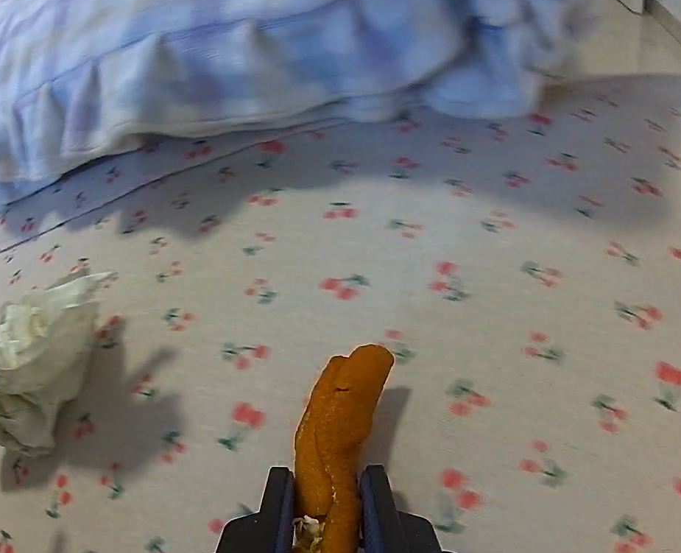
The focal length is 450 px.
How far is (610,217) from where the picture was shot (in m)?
0.176

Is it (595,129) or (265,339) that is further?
(595,129)

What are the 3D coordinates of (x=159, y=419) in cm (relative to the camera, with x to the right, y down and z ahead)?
(-6.9, 5.2, 15.7)

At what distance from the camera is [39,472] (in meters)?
0.151

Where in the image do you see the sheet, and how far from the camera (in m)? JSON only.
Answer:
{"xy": [620, 290], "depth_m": 0.151}

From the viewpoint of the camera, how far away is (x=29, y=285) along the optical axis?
0.239m

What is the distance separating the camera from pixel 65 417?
0.546 ft

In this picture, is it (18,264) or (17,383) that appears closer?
(17,383)

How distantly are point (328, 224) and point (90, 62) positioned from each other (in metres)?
0.162

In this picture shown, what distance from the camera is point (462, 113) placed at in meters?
0.213

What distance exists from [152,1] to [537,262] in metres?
0.217

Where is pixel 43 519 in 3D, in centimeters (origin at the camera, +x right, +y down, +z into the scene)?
(-12.3, 9.3, 13.6)

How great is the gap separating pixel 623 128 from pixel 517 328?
0.162 m

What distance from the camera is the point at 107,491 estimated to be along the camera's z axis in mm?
140

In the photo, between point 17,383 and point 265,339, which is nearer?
point 17,383

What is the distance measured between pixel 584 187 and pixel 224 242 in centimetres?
17.3

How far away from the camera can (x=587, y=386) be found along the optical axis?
0.130 metres

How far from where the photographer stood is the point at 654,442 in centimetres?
11.2
